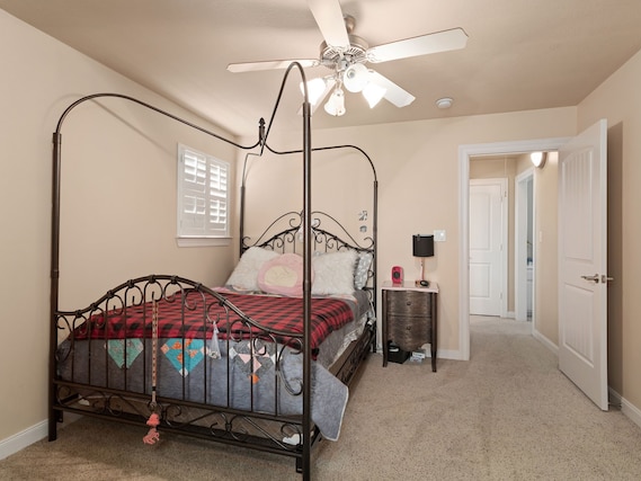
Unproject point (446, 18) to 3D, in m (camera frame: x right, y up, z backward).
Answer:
(0.68, 1.20, -2.00)

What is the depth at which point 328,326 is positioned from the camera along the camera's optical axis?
225 centimetres

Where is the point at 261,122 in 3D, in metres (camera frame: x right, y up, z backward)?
(-0.34, 0.68, -2.14)

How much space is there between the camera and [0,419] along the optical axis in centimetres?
195

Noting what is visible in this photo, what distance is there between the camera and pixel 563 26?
2.07 m

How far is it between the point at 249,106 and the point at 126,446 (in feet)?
8.79

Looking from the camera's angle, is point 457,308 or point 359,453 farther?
point 457,308

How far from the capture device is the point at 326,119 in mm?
3718

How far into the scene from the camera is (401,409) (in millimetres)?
2533

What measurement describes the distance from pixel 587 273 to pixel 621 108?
117 centimetres

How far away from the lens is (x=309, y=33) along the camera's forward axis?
2149 millimetres

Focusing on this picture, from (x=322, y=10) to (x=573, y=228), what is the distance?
8.42ft

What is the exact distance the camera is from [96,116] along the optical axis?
2.49 metres

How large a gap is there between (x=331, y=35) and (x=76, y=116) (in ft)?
5.64

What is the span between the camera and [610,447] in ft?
6.78

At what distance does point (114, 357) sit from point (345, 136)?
115 inches

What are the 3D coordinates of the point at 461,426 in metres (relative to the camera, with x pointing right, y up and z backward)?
(0.88, -1.15, -2.30)

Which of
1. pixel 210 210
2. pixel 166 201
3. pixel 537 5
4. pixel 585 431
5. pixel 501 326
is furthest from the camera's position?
pixel 501 326

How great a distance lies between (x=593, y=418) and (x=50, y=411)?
131 inches

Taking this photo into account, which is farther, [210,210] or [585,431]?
[210,210]

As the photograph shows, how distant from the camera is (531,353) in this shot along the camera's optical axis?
3827 mm

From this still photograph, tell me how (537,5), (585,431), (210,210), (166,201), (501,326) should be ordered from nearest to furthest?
(537,5), (585,431), (166,201), (210,210), (501,326)
